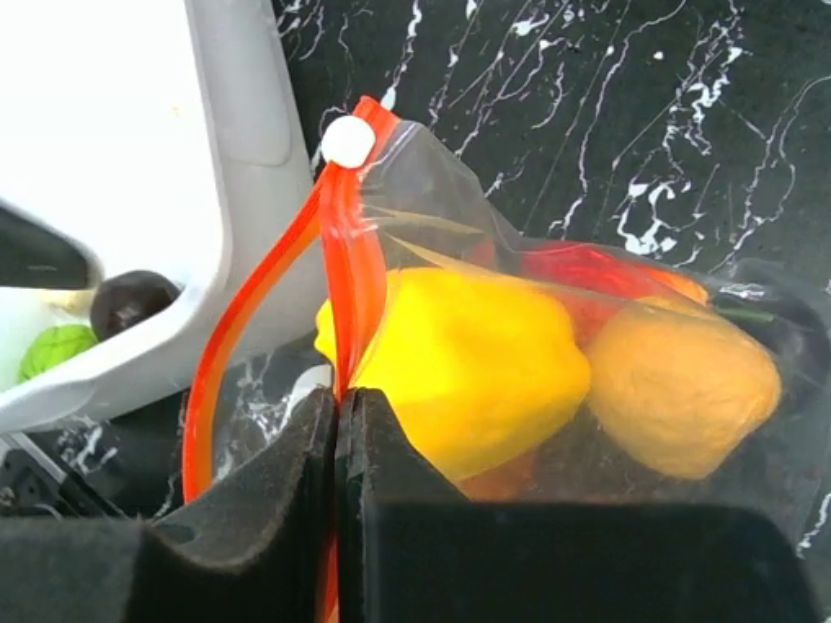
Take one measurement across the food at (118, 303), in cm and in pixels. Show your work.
Physical size ≈ 5.8 cm
Endpoints: (90, 318), (167, 279)
Size in pixels = √((167 - 90)² + (318 - 279)²) = 86 px
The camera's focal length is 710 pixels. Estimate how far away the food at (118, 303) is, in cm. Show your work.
Depth = focal length · physical size / size in pixels = 710 · 5.8 / 86 = 47.9 cm
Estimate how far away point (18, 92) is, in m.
0.609
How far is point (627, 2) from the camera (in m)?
0.385
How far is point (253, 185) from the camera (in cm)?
37.0
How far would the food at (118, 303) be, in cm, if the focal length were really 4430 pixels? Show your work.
Depth = focal length · physical size / size in pixels = 4430 · 5.8 / 86 = 298.8 cm
